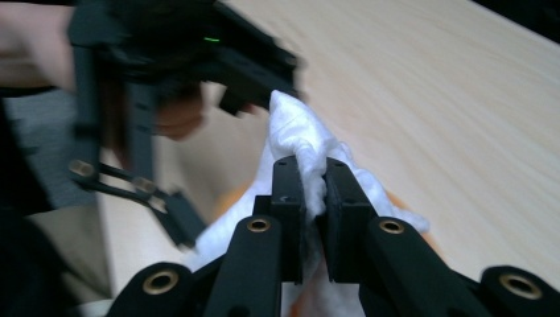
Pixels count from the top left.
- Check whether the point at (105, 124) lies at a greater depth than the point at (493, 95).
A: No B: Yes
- A
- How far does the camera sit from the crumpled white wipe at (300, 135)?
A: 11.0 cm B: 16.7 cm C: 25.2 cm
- A
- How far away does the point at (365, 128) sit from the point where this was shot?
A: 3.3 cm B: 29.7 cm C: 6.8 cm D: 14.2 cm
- B
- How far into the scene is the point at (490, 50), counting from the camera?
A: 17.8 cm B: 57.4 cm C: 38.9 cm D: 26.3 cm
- C
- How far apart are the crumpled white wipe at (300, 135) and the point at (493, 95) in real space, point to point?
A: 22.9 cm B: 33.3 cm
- B
